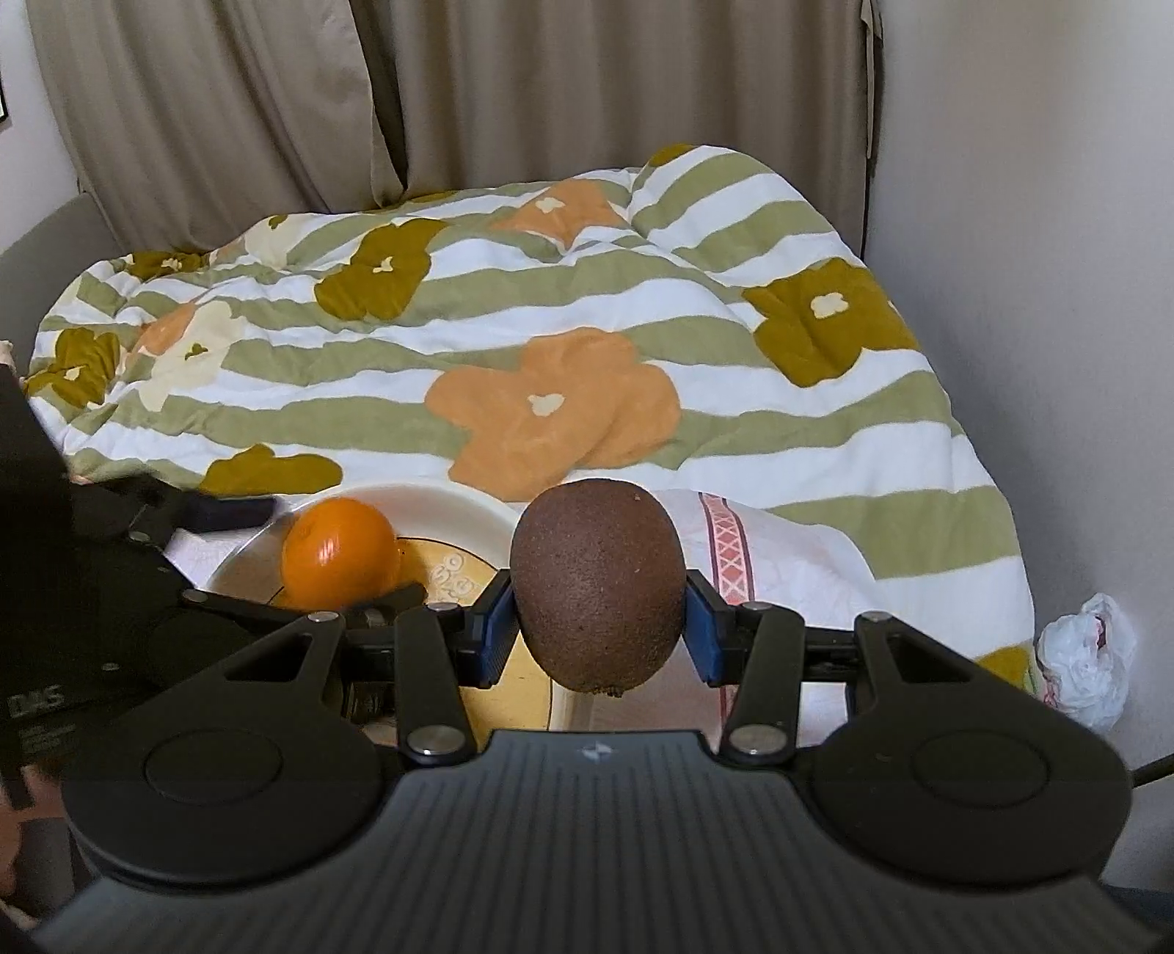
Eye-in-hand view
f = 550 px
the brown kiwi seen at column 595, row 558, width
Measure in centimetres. Probably around 4.2 centimetres.
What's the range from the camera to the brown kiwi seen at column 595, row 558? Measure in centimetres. Estimated at 12.4 centimetres.
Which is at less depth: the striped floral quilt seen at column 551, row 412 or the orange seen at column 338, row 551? the orange
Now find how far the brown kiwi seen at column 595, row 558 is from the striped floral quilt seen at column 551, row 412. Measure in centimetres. My estimate is 46.5 centimetres.
